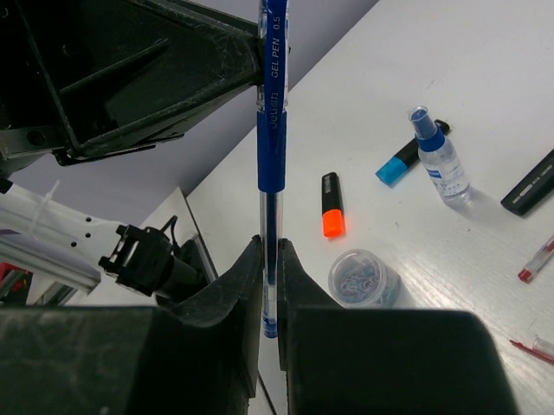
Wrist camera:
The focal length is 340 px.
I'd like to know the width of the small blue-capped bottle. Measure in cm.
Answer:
Roughly 3 cm.
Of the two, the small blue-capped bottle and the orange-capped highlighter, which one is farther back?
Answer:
the orange-capped highlighter
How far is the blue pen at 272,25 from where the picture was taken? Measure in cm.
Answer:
I'd estimate 10 cm.
